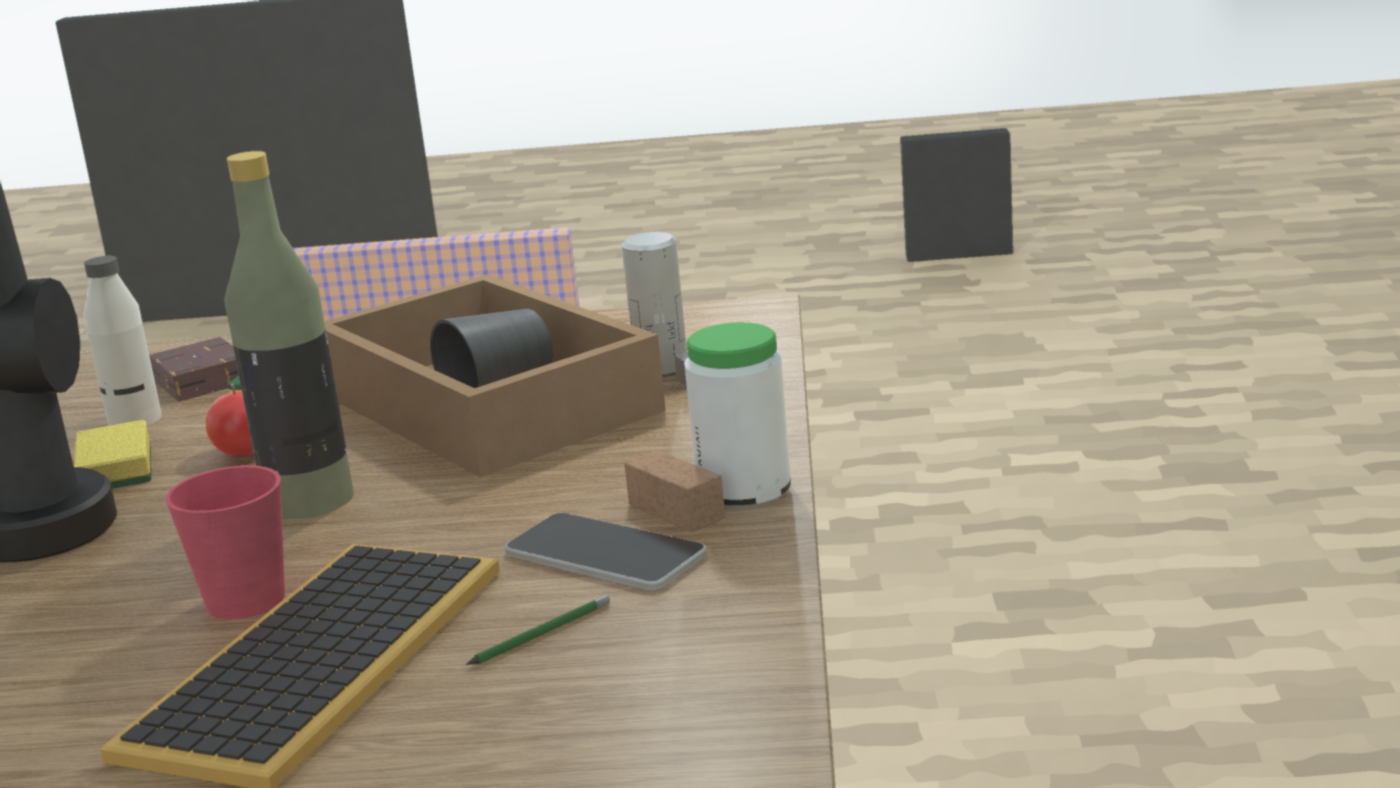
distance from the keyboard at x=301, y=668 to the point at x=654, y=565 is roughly 0.27 meters
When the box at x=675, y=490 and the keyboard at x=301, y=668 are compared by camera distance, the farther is the box.
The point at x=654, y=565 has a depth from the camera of 1.31 meters.
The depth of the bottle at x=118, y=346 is 1.68 meters.
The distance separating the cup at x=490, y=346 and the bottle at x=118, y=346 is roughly 0.36 meters.
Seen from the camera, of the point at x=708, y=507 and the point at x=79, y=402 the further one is the point at x=79, y=402.
